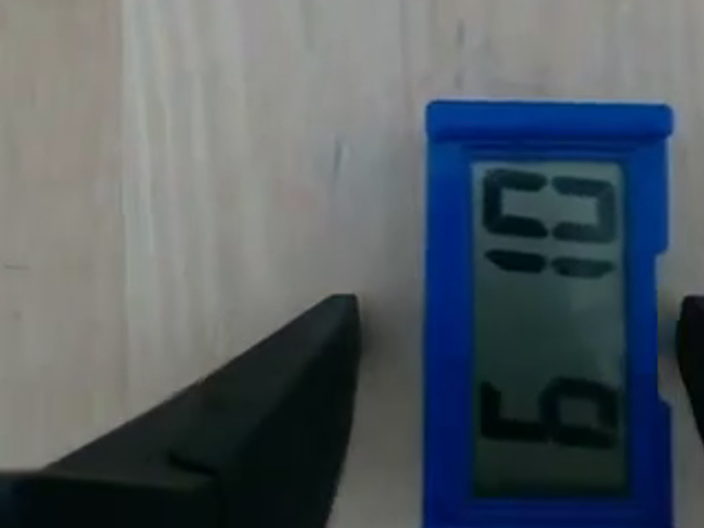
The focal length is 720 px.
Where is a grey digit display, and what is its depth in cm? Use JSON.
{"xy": [550, 332], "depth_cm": 9.7}
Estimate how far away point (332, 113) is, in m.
0.118
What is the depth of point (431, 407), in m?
0.095
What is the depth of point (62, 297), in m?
0.115
